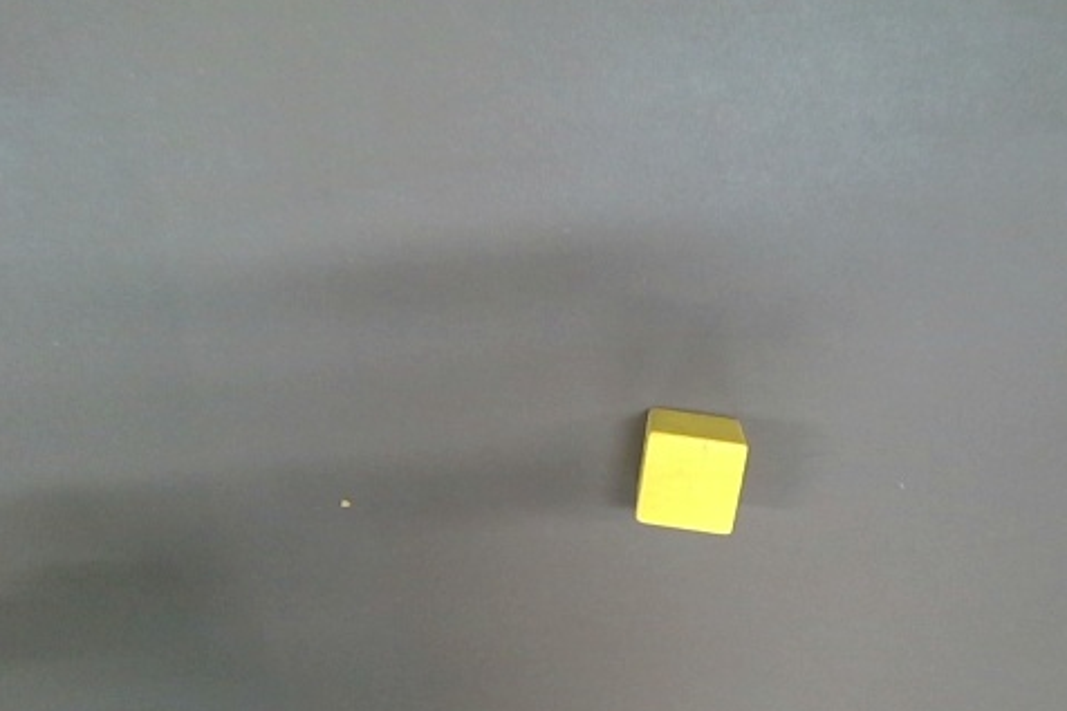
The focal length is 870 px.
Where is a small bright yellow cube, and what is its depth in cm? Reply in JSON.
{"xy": [689, 474], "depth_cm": 43.0}
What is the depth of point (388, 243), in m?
0.444
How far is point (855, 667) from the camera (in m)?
0.521
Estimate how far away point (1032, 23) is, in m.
0.408
